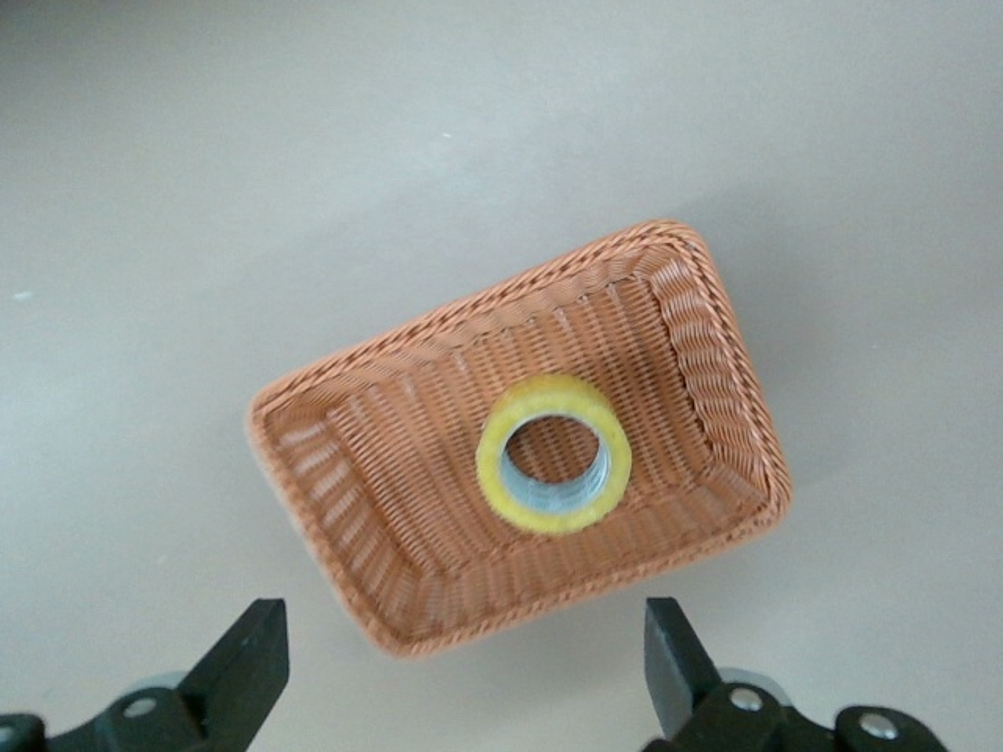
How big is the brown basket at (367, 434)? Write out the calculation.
True size ≈ 34.2 cm
Edge pixels: (311, 543), (746, 358)
Size in the image = √((746 - 311)² + (543 - 358)²) = 473 px
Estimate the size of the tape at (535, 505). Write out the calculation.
True size ≈ 11.9 cm
Edge pixels: (554, 375), (554, 533)
Size in the image = 533 - 375 = 158 px
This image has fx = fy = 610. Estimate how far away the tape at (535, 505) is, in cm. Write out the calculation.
Depth = focal length × true size / size in the image = 610 × 11.9 / 158 = 45.9 cm
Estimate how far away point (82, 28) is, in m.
0.43
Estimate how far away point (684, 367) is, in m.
0.47
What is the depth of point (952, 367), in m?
0.47
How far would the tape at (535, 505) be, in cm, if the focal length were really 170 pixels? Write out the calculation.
Depth = focal length × true size / size in the image = 170 × 11.9 / 158 = 12.8 cm
